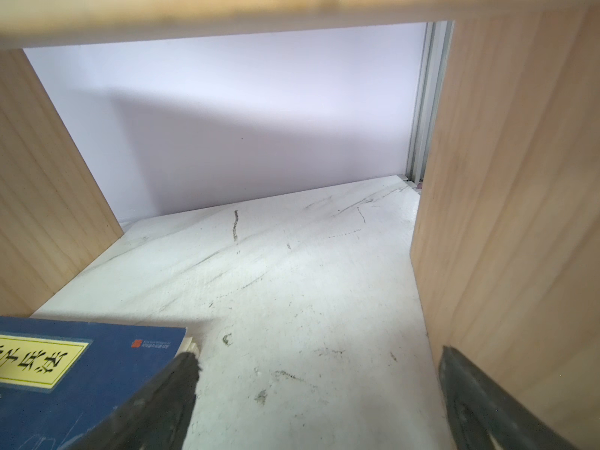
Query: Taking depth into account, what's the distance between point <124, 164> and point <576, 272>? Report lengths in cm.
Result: 45.9 centimeters
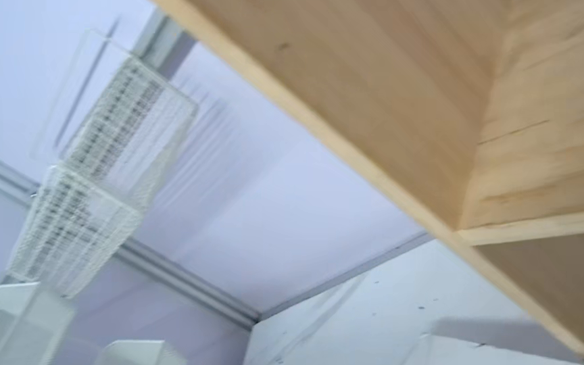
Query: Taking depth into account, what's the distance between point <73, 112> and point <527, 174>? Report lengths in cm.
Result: 55.9 centimeters
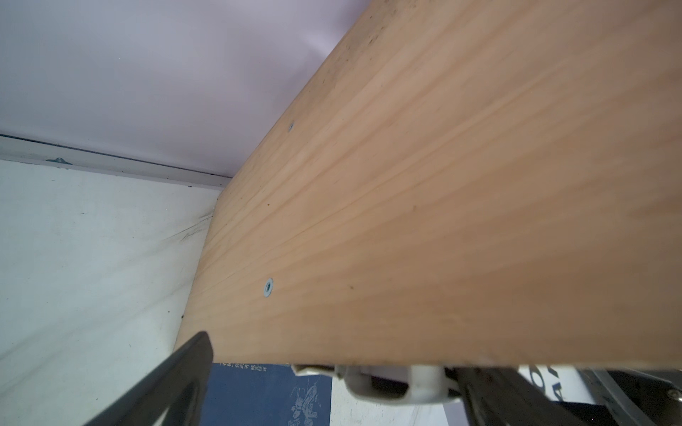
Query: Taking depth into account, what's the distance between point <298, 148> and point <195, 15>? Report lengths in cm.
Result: 13.7 centimeters
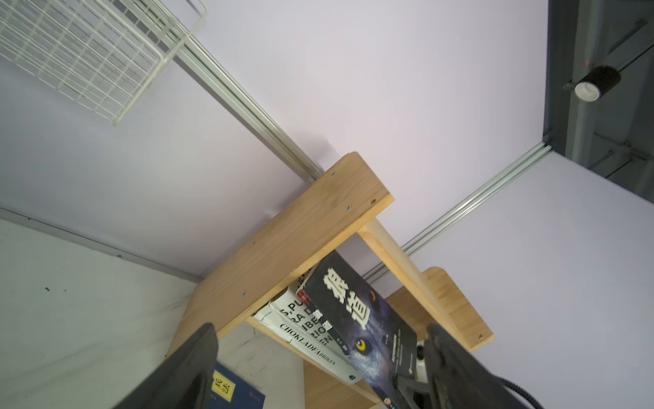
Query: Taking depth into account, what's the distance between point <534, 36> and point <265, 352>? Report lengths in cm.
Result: 92.6 centimeters
